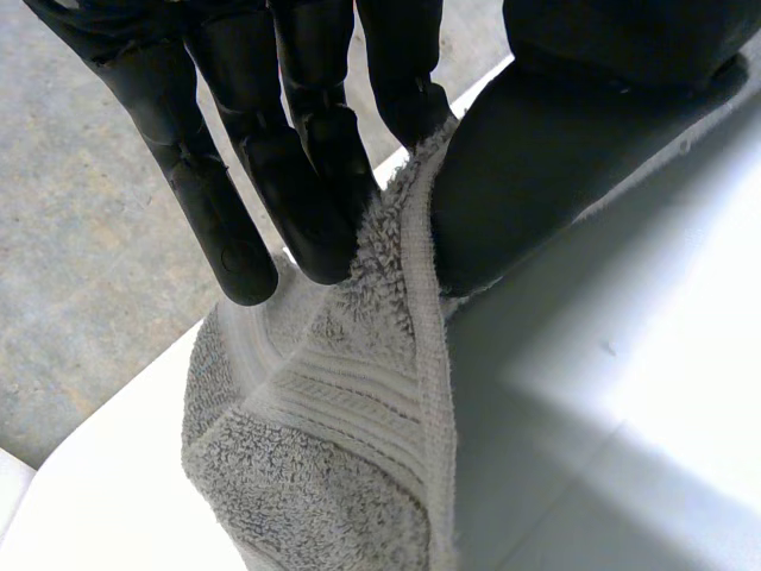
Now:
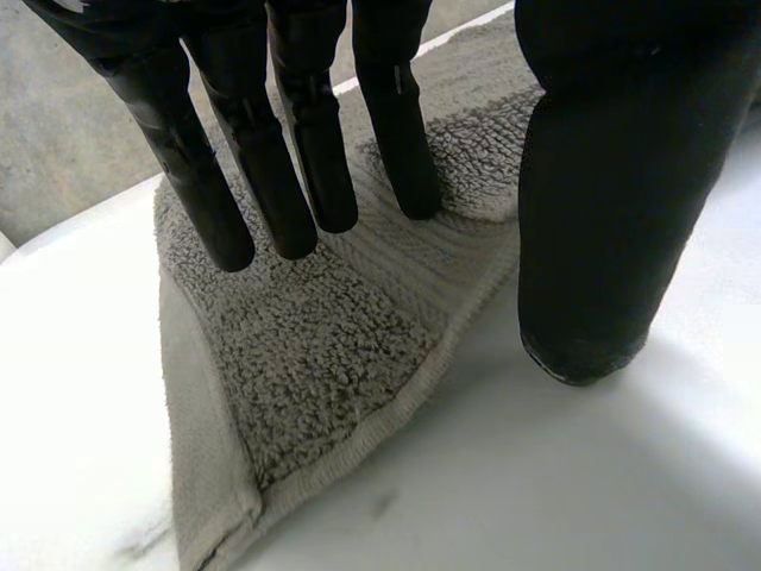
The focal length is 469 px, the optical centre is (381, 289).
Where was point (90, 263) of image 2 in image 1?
[124, 474]
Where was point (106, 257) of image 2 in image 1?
[138, 463]
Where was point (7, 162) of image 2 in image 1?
[14, 387]
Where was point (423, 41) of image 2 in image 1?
[376, 165]
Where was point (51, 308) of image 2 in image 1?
[99, 540]
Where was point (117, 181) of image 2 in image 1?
[123, 372]
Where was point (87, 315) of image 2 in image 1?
[142, 541]
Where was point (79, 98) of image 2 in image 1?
[74, 307]
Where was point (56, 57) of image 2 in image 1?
[48, 278]
